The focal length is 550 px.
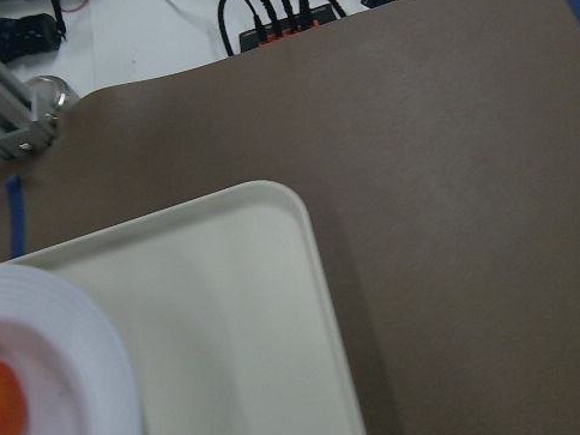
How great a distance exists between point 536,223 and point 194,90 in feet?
0.804

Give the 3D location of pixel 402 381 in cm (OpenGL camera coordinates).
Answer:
(5.9, -8.6, -28.8)

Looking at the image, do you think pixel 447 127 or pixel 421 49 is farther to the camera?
pixel 421 49

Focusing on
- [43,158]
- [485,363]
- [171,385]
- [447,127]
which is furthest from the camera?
[43,158]

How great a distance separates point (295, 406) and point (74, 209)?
20.0 centimetres

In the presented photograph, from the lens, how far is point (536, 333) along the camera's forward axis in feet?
0.924

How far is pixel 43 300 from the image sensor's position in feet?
1.163

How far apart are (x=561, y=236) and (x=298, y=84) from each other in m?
0.194

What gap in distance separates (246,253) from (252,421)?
95mm

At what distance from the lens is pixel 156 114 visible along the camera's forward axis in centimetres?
39.7

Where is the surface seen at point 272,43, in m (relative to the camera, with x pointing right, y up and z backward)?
(-0.012, 0.126, -0.400)

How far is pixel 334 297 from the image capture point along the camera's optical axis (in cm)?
31.4

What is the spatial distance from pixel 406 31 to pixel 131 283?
24.7 centimetres

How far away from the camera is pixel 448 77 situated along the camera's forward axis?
0.355m

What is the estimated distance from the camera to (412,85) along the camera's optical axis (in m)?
0.359

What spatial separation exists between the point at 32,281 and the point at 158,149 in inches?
4.56

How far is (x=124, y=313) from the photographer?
339 millimetres

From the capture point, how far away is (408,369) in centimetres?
29.0

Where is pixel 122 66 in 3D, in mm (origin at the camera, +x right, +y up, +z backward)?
(-170, 154, -575)

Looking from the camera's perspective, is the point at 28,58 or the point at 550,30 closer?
the point at 550,30

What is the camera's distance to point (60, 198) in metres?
0.385

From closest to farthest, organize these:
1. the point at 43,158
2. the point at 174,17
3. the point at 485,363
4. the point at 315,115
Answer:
the point at 485,363 < the point at 315,115 < the point at 43,158 < the point at 174,17

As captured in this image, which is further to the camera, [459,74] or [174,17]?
[174,17]
